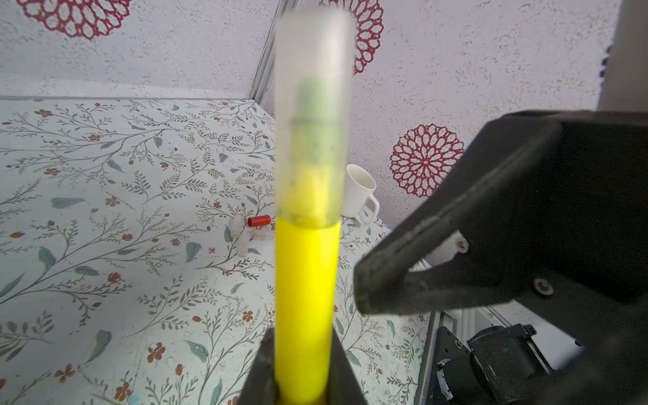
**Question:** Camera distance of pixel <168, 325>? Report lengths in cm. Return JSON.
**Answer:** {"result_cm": 25.7}

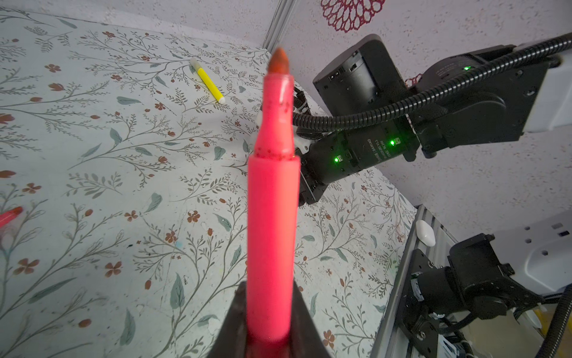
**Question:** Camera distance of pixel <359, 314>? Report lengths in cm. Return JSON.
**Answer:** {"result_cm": 29.8}

